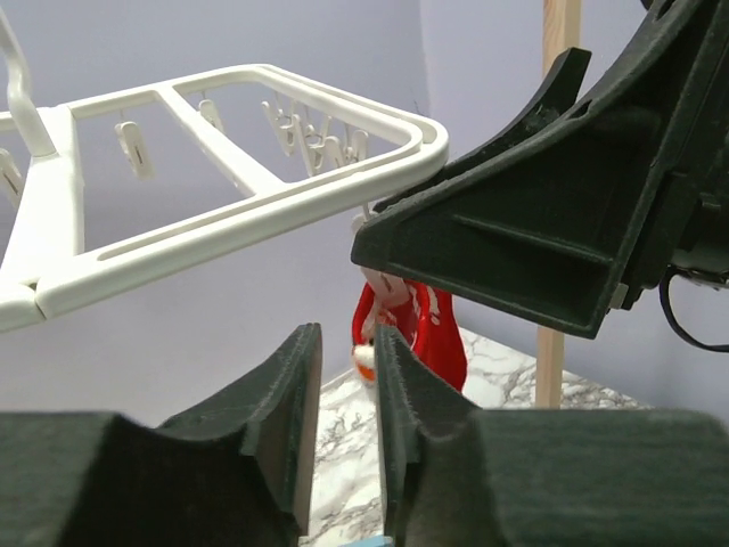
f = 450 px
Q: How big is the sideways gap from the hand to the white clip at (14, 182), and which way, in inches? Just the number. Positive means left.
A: 11.2
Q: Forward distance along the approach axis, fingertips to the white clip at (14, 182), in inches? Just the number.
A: 8.4
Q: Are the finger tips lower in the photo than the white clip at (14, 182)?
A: yes
